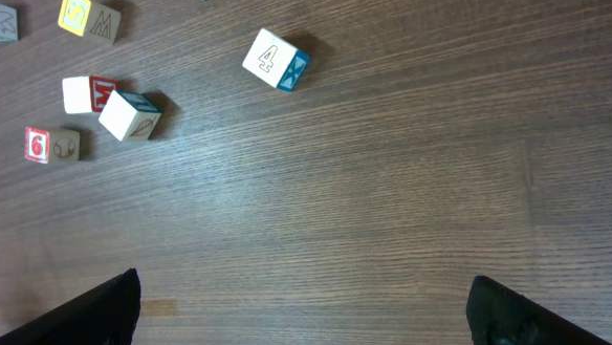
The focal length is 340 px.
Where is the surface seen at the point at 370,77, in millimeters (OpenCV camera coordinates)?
(46, -67, 239)

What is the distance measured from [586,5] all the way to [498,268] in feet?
0.558

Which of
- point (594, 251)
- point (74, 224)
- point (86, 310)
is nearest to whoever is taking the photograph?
point (86, 310)

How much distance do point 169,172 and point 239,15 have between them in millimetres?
145

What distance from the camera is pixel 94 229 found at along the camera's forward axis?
0.329 meters

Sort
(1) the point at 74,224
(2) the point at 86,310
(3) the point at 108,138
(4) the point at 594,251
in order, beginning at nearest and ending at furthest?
(2) the point at 86,310
(4) the point at 594,251
(3) the point at 108,138
(1) the point at 74,224

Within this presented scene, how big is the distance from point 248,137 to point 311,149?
5.3 centimetres

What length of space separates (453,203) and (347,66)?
121 millimetres

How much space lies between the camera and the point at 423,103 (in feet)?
0.757

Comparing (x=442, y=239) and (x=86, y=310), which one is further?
(x=442, y=239)

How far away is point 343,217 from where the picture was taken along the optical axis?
10.05 inches

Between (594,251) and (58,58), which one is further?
(58,58)

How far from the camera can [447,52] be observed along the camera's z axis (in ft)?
0.732

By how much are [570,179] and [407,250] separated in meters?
0.111

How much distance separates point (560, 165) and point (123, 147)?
0.342 metres

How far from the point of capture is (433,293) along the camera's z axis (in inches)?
9.52

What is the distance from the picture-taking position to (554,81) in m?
0.207

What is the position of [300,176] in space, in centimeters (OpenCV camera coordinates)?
(-0.4, 0.3, 26.2)

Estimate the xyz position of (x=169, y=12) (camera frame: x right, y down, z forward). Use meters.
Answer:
(-0.115, -0.135, 0.281)

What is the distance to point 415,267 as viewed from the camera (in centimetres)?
24.4

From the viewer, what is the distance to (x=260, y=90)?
264 millimetres

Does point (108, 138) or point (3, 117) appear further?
point (3, 117)

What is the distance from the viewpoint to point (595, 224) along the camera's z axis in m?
0.209
